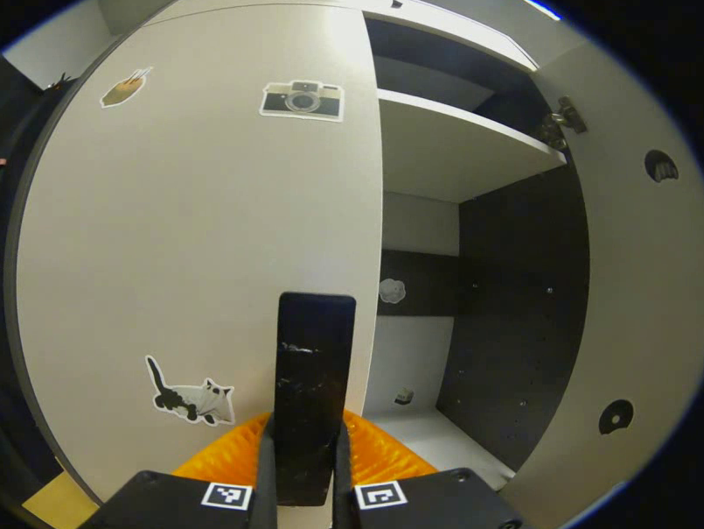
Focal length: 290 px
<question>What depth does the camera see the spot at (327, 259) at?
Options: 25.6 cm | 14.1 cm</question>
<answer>14.1 cm</answer>
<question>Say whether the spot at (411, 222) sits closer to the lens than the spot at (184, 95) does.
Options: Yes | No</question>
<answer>No</answer>
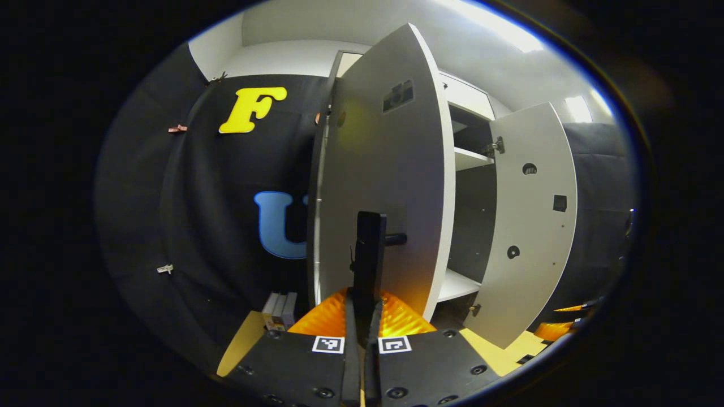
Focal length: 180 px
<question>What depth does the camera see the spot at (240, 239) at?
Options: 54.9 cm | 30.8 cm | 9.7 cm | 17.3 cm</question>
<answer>54.9 cm</answer>
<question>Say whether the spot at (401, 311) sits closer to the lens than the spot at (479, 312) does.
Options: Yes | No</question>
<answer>Yes</answer>
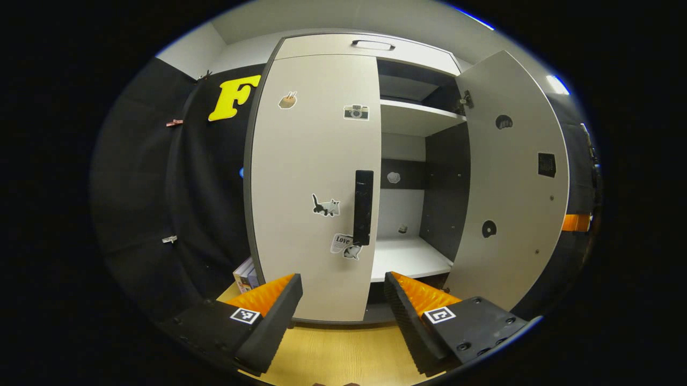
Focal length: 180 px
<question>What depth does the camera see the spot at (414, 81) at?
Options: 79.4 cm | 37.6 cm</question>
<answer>37.6 cm</answer>
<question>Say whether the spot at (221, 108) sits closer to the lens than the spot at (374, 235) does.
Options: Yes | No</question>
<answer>No</answer>
